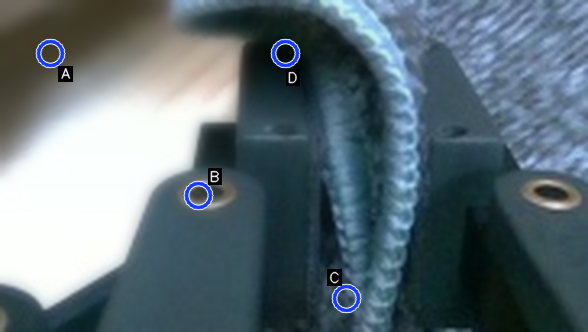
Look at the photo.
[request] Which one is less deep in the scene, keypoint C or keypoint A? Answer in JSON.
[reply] {"answer": "keypoint C"}
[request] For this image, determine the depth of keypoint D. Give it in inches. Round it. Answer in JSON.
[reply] {"answer_in": 4}
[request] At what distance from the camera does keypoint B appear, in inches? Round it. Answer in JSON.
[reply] {"answer_in": 3}
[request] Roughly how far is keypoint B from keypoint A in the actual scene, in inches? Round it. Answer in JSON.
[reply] {"answer_in": 3}
